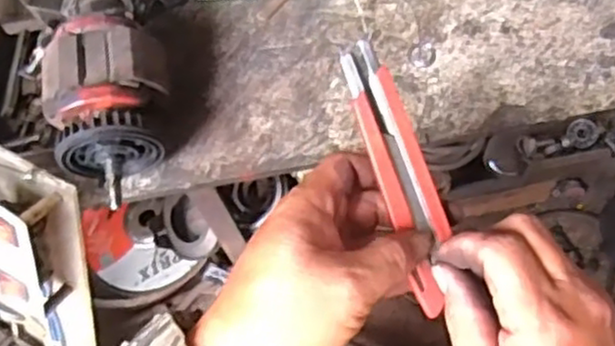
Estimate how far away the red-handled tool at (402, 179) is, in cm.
39.0
